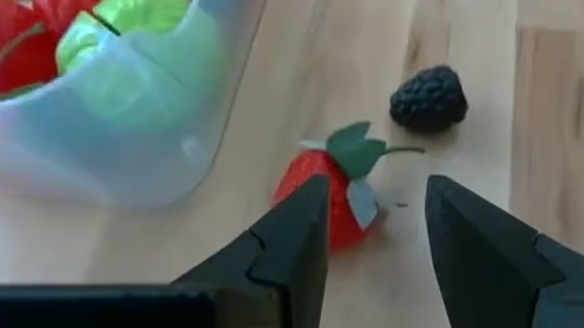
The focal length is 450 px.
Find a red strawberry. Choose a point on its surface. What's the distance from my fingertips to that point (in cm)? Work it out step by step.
Where the fingertips would meet: at (387, 199), depth ≈ 11.0 cm
Red strawberry: at (343, 159), depth ≈ 12.9 cm
Ahead = object depth - fingertip depth = 12.9 - 11.0 = 1.9 cm
Right of the fingertips ≈ -1.1 cm
Down from the fingertips ≈ -0.8 cm
Distance = √(ahead² + right² + down²) = √(1.9² + (-1.1)² + (-0.8)²) = 2.3 cm
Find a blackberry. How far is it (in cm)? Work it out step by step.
Location: (429, 103)
Opposite edges: (390, 115), (462, 90)
Span in the image = √((462 - 390)² + (115 - 90)²) = 76 px
True span ≈ 2.6 cm
Distance = focal length · true span / span in the image = 450 · 2.6 / 76 = 15.4 cm
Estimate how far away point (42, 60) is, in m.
0.160
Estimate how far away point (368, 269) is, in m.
0.142
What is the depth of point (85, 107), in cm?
12.5
